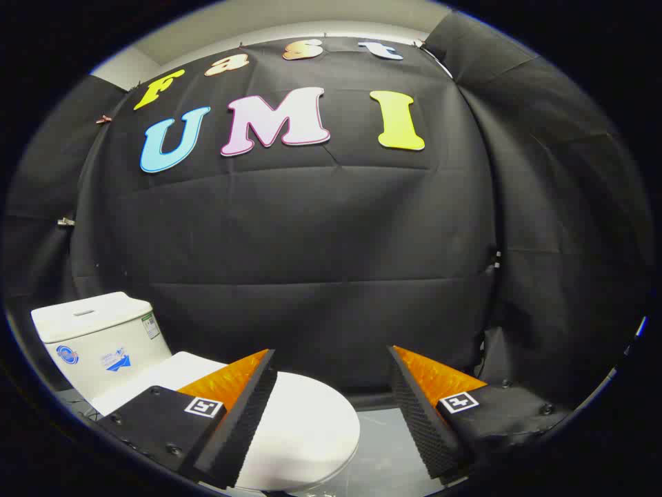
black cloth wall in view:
yes
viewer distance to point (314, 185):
26 in
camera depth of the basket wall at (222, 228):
not in frame
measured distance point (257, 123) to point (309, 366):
38 in
